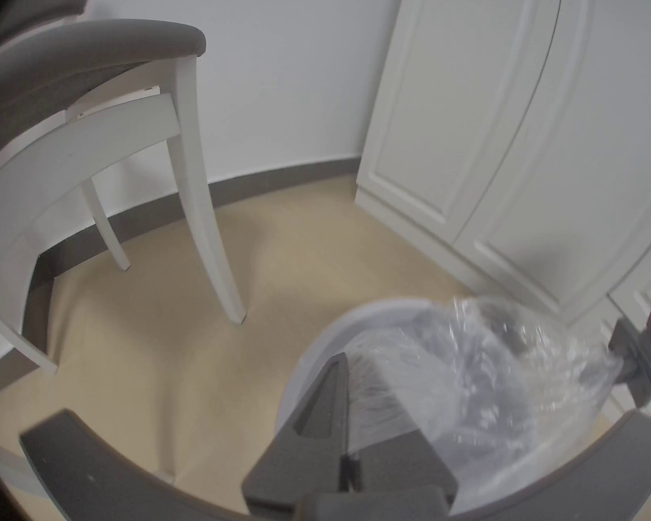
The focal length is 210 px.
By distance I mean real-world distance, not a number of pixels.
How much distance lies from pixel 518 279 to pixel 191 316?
764 mm

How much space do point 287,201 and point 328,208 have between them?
155 millimetres

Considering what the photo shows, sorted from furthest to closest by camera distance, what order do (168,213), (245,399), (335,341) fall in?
(168,213) → (245,399) → (335,341)

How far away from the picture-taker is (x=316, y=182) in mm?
863

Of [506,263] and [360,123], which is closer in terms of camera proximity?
[506,263]

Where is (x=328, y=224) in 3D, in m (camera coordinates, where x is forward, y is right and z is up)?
(0.663, 0.010, 0.117)

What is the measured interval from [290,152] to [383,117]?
348 mm

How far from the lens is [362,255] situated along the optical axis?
580mm

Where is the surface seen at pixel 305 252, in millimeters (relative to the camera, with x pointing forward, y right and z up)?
(560, -54, 21)

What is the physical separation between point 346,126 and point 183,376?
0.944m

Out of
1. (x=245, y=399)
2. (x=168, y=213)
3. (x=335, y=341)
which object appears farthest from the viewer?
(x=168, y=213)

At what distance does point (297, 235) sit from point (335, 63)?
1.987 ft

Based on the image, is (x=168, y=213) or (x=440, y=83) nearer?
(x=440, y=83)

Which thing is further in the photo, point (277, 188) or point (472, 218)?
point (277, 188)

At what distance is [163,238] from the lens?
523 mm

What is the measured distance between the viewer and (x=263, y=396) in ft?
1.021

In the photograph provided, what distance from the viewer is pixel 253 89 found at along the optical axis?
464 mm

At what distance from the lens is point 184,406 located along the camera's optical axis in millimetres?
272

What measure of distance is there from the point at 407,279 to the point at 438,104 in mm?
467

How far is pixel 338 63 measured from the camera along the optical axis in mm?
528

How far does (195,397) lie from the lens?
0.944 ft

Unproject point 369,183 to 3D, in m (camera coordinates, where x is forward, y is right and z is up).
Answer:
(0.665, 0.148, 0.263)

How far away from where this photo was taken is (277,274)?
498mm
